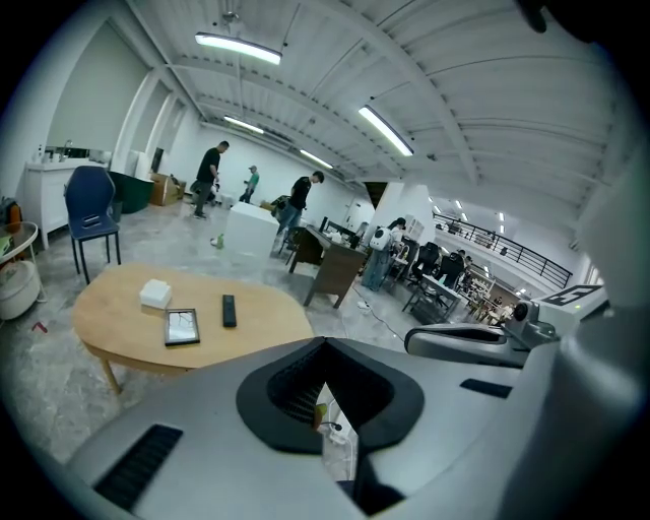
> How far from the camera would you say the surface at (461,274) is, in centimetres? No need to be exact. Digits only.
221
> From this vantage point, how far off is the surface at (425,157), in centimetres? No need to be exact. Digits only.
236
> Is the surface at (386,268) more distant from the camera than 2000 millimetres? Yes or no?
Yes.
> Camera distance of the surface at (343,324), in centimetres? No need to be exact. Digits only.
155
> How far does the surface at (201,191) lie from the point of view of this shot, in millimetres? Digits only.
2510
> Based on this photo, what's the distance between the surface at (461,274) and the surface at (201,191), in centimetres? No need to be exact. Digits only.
529
